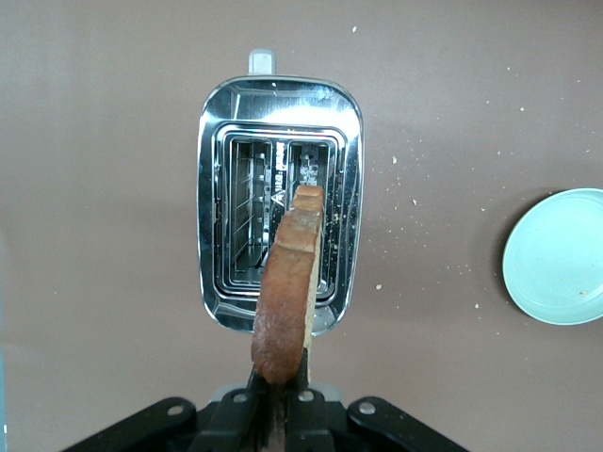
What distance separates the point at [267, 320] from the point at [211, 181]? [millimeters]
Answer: around 227 mm
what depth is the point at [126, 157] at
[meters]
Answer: around 0.511 m
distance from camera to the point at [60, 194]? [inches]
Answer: around 20.6 in
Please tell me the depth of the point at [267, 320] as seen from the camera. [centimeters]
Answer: around 12.9 cm
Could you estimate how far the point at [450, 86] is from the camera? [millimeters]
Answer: around 483 mm
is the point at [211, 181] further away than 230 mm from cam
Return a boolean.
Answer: true
